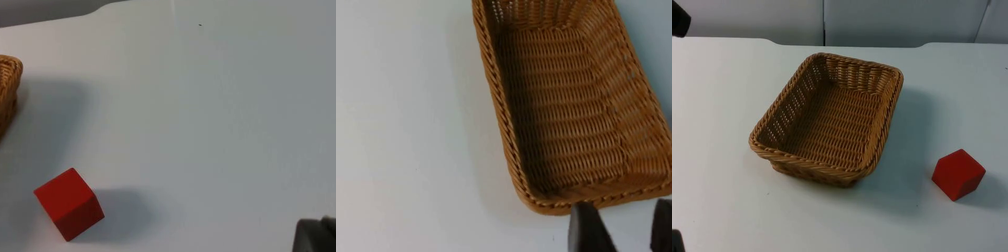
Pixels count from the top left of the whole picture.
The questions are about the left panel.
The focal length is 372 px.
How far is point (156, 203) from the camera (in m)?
0.449
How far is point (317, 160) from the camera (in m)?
0.472
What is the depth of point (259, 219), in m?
0.427
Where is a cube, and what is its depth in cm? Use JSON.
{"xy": [69, 202], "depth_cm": 39.5}
